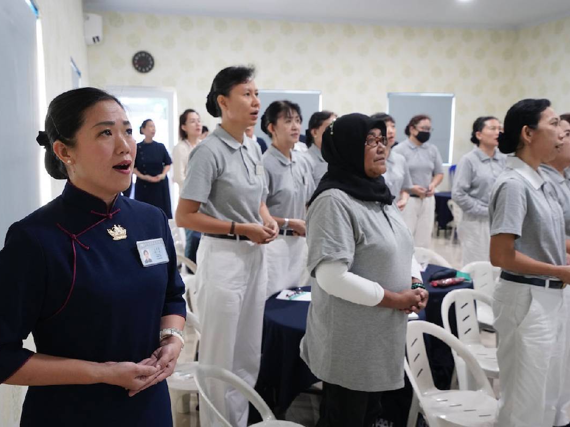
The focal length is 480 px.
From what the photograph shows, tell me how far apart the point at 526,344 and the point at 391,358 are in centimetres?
67

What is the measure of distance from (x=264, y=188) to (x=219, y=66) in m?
5.64

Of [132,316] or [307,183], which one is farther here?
[307,183]

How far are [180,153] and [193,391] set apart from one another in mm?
4292

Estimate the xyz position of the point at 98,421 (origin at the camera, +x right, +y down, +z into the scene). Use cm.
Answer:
(-40, 44, 101)

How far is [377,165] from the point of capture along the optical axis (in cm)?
162

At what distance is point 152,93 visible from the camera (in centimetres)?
747

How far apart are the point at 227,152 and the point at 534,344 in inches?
59.8

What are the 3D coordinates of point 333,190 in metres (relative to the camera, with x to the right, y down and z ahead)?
(0.16, -0.07, 1.58)

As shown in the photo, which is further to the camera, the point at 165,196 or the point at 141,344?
the point at 165,196

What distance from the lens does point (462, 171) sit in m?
4.37

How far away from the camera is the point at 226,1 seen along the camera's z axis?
6.68 m

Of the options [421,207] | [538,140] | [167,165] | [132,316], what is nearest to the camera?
[132,316]

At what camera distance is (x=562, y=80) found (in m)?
7.44

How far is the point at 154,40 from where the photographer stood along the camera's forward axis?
7287mm

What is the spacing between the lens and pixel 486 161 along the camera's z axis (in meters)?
4.39

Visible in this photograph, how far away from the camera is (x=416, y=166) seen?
507cm

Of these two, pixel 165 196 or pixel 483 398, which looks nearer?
pixel 483 398

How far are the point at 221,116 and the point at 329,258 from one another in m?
1.09

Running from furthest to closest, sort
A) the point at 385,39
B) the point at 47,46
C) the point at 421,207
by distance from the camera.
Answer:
the point at 385,39 → the point at 421,207 → the point at 47,46

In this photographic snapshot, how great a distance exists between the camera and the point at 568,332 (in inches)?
85.2

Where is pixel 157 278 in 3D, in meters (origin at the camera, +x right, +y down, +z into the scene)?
(-0.29, 0.15, 1.09)

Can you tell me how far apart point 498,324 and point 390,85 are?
6.64 meters
